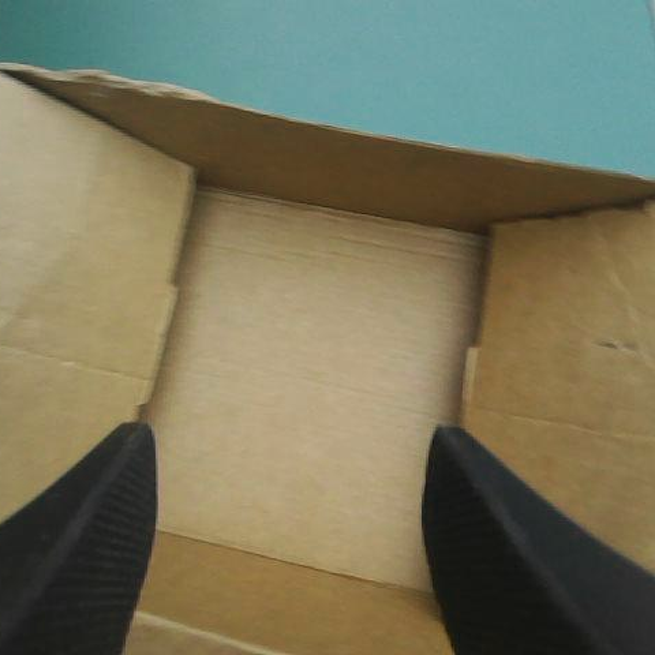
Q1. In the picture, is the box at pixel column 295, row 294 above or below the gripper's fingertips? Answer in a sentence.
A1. The box at pixel column 295, row 294 appears above the gripper's fingertips in the picture.

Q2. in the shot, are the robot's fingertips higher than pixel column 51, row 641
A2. Yes.

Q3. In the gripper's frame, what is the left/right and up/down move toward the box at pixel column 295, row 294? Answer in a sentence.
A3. Shift 0.2in to the right and 2.0in down.

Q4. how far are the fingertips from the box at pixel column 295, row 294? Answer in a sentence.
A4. Distance is 9.2in.

